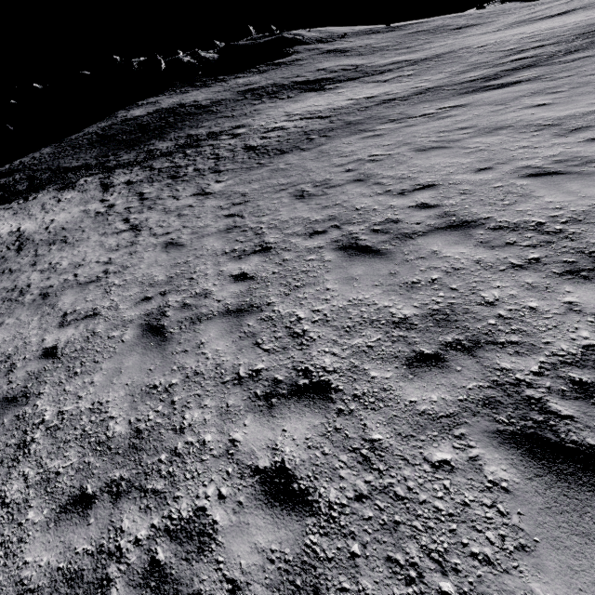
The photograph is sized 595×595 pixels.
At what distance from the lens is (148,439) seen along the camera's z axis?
3.63 m

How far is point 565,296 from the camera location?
3.51 meters

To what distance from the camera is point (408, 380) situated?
324 centimetres

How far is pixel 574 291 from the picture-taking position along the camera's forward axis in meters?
3.53

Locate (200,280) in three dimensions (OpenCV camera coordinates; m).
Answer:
(-2.14, -0.38, 6.56)

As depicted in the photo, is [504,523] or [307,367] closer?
[504,523]

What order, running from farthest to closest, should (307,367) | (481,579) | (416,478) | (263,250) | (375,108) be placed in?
1. (375,108)
2. (263,250)
3. (307,367)
4. (416,478)
5. (481,579)

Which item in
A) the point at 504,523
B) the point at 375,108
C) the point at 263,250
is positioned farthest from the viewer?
the point at 375,108

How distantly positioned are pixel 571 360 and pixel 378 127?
13.5 metres

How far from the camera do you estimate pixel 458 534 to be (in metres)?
2.17

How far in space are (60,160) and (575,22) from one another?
4704cm

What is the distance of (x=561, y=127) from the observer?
7.56 meters

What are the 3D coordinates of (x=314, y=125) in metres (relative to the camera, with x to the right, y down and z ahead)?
(1.00, -10.07, 17.38)

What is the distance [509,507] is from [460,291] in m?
2.55

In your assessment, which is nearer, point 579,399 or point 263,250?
point 579,399

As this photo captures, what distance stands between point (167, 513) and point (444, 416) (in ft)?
9.30

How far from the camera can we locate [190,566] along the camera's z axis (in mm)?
2496

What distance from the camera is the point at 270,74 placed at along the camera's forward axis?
40938 millimetres

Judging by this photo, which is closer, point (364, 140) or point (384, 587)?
point (384, 587)

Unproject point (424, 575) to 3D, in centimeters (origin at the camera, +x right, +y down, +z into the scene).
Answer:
(88, 193, 206)

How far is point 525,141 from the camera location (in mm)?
7477

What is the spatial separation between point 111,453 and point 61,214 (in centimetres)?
1893

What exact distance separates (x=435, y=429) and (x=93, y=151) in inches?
1535
